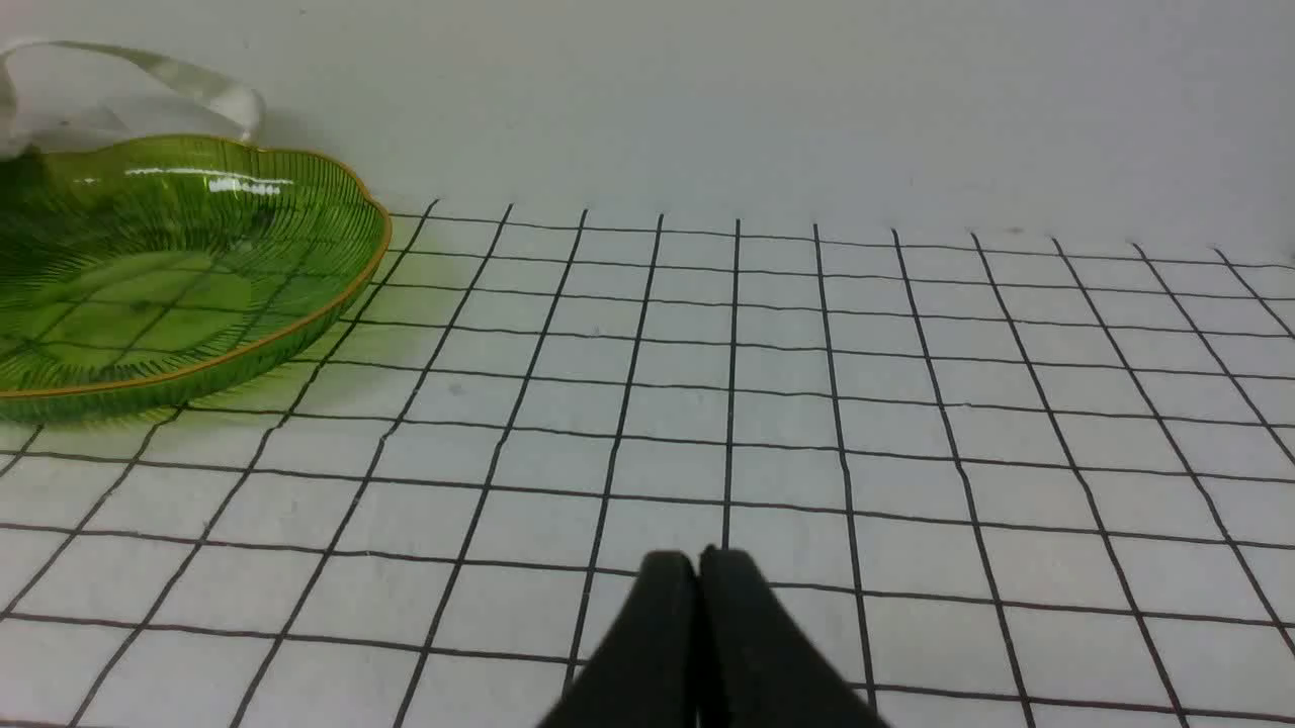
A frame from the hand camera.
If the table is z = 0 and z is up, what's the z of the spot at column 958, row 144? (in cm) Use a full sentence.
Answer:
Relative to the table, the height of the spot at column 958, row 144 is 5.3 cm.
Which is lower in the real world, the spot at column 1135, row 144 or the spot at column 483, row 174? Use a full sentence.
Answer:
The one that's lower is the spot at column 483, row 174.
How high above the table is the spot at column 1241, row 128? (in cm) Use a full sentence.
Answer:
Relative to the table, the height of the spot at column 1241, row 128 is 7.1 cm.
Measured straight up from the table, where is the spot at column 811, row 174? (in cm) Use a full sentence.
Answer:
The spot at column 811, row 174 is 2.9 cm above the table.
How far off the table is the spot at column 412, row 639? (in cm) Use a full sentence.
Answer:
Relative to the table, the height of the spot at column 412, row 639 is 0.0 cm.
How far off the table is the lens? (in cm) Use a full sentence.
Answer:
The lens's height over the table is 24.0 cm.
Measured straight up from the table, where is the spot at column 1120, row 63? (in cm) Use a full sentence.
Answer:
Relative to the table, the height of the spot at column 1120, row 63 is 10.4 cm.
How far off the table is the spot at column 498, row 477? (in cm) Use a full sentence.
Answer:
The spot at column 498, row 477 is 0.0 cm above the table.
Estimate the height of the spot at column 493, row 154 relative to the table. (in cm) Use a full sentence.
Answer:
The spot at column 493, row 154 is 3.1 cm above the table.
